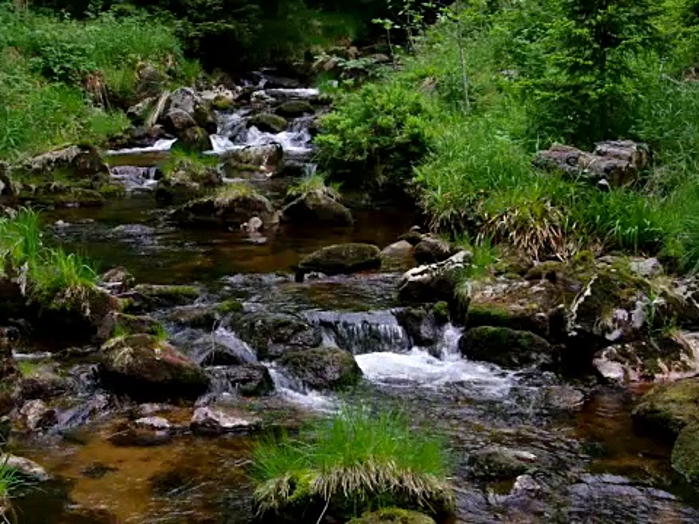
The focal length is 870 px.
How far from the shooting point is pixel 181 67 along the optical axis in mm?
23435

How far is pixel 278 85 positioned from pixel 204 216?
13.6 meters

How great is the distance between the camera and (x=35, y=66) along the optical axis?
60.2 feet

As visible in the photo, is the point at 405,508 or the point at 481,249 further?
the point at 481,249

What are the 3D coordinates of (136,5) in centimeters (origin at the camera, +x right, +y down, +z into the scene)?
(-640, -771, 2590)

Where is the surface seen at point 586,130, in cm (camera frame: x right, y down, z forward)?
(326, -182, 1202)

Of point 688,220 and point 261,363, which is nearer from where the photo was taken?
point 261,363

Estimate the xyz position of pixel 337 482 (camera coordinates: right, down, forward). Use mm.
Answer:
(-74, 1316, 5175)

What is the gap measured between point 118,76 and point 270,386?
14.6 metres

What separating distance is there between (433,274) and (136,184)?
7.55m

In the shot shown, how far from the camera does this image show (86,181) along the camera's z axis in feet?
48.5

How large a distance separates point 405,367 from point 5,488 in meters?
4.39

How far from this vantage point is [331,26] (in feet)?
98.8

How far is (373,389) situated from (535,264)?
3000 millimetres

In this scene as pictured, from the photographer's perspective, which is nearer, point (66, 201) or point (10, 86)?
point (66, 201)

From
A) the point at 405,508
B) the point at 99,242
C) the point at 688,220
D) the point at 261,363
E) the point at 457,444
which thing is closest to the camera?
the point at 405,508

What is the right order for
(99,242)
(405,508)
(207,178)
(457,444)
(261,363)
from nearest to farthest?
(405,508) < (457,444) < (261,363) < (99,242) < (207,178)

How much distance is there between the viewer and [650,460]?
6.30m

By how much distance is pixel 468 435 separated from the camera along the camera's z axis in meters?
6.72

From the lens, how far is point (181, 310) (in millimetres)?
8993

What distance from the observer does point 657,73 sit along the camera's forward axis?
41.3 feet

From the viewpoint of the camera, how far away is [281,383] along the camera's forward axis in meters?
7.76

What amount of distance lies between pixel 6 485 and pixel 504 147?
8408 millimetres
